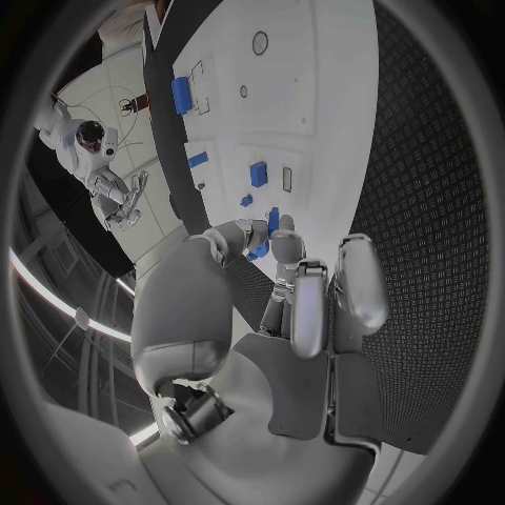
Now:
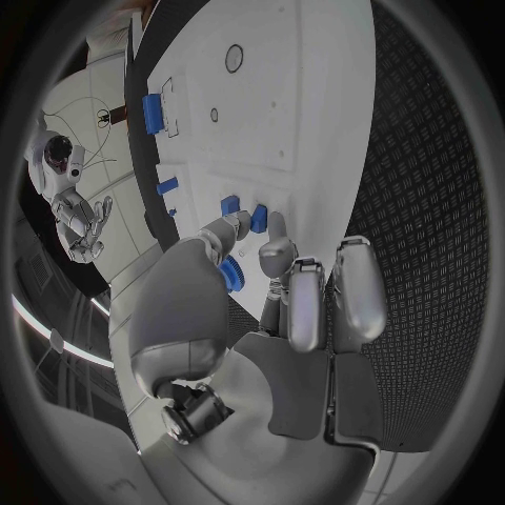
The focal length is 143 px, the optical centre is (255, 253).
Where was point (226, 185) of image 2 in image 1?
[255, 153]
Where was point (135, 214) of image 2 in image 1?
[159, 197]
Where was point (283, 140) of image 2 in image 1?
[305, 109]
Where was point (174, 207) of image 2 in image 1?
[202, 181]
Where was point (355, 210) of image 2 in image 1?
[369, 170]
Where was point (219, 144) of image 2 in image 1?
[248, 117]
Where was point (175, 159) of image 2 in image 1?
[204, 135]
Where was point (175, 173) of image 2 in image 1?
[204, 148]
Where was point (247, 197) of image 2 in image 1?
[274, 162]
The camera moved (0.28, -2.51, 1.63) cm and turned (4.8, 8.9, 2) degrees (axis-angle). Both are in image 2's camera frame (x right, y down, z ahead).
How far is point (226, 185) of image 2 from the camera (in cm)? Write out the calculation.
Same point in image 1: (255, 153)
Lens distortion: too large to triangulate
Estimated depth: about 15.3 cm
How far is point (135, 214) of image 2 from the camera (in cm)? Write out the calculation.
Same point in image 1: (159, 197)
Lens distortion: too large to triangulate
Estimated depth: about 168.5 cm
